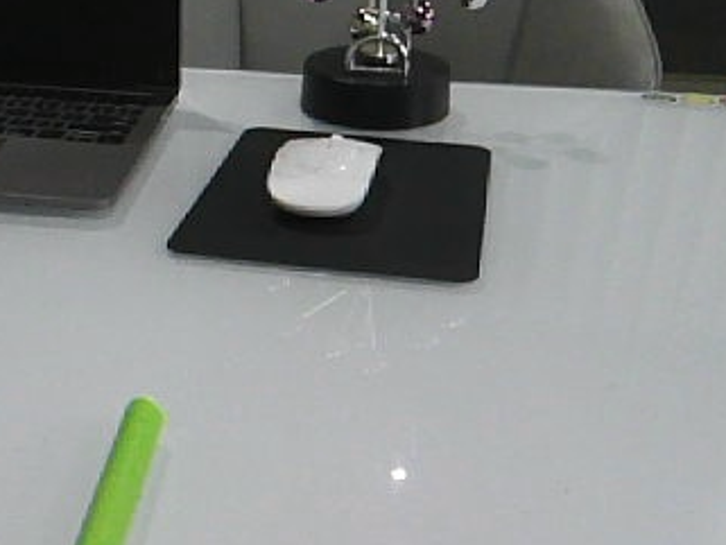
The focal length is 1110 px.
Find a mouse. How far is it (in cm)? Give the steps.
Pixel: (320, 175)
Endpoints: (273, 163), (367, 186)
Span in the image = sqrt((367 - 273)**2 + (186 - 163)**2) = 97 px
Physical span ~ 5.7 cm
Distance = focal length * physical span / span in the image = 1110 * 5.7 / 97 = 65.2 cm
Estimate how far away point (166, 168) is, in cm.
68.9
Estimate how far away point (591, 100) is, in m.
0.834
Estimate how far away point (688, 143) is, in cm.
75.5
